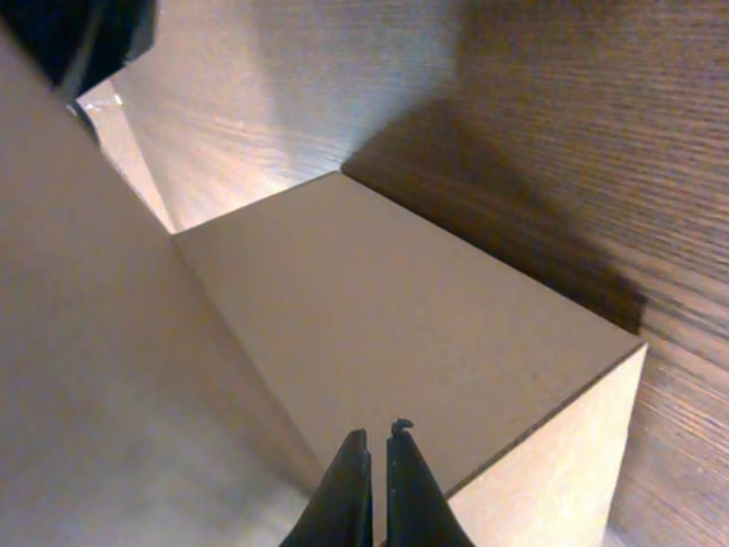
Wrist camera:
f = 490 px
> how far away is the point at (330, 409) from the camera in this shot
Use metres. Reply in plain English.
It's roughly 0.14 m from the lens.
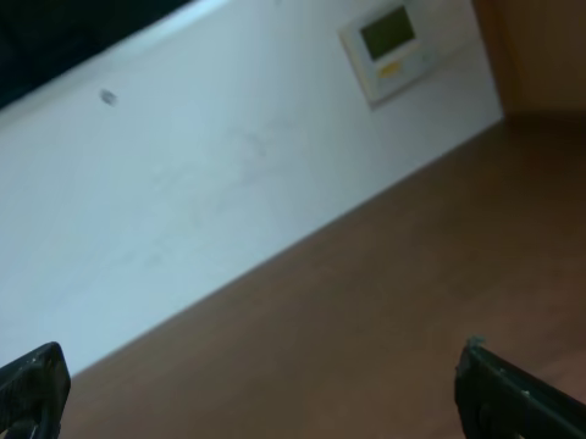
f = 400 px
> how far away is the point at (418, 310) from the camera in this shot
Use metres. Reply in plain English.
It's roughly 0.40 m from the lens.
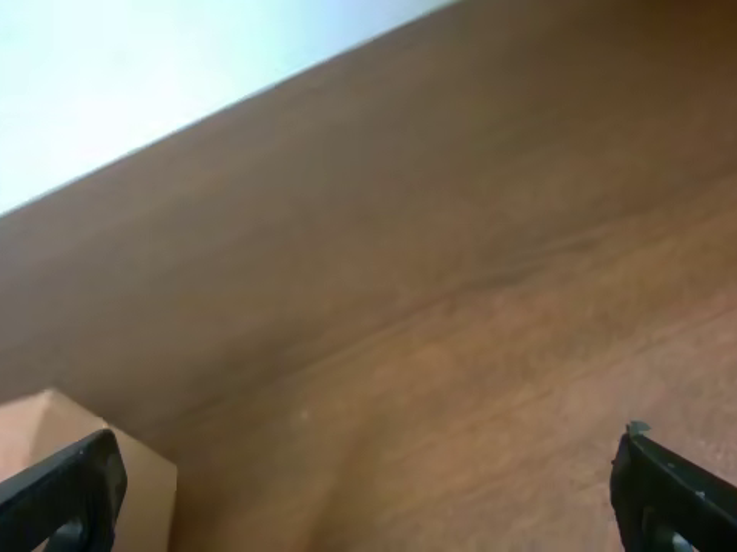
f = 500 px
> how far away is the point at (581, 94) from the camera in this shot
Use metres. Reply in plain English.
It's roughly 0.41 m from the lens.
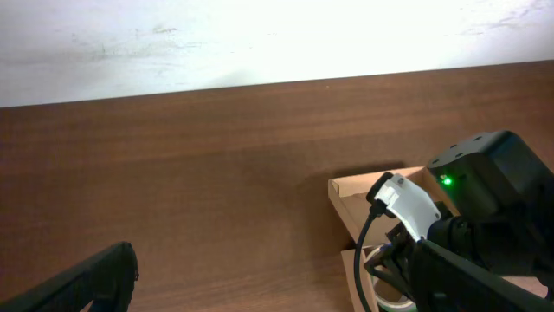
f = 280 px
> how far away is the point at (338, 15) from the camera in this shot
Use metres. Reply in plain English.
It's roughly 0.48 m from the lens.
